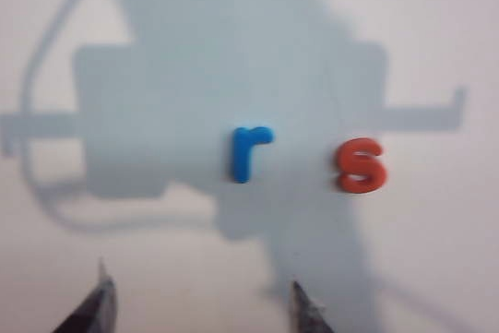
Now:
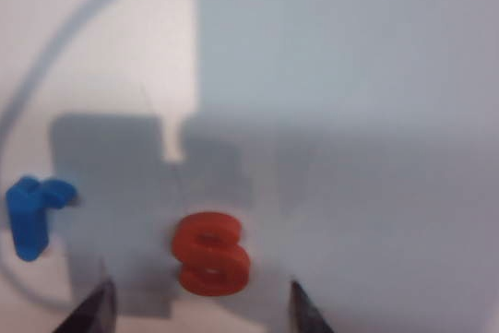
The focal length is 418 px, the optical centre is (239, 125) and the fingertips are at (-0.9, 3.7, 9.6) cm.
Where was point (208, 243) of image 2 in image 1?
[360, 157]
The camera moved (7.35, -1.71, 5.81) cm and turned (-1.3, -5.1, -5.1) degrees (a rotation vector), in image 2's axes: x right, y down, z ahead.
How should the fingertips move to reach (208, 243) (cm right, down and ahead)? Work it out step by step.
Match in image 1: (360, 157)
Lens distortion: small
Without the rotation = (360, 157) rotated by (1.3, 5.1, 5.1) degrees = (398, 161)
Parallax in x = 398 - 208 = 190 px
Pixels from centre = 398 - 239 = 159 px
Depth = (focal length * move right - pixels from centre * move ahead) / parallax = (418 * 7.35 - 159 * 5.81) / 190 = (3072.3 - 923.79) / 190 = 2148.51 / 190 = 11.3 cm
Right of the camera = (x - centre x) * depth / focal length = (208 - 239) * 11.3 / 418 = -0.8 cm
Down from the camera = (y - centre y) * depth / focal length = (243 - 125) * 11.3 / 418 = 3.2 cm
From the fingertips = (right, down, depth) - fingertips = (-0.8, 3.2, 11.3) - (-0.9, 3.7, 9.6) = (0.1, -0.5, 1.7) cm
Between the fingers? no
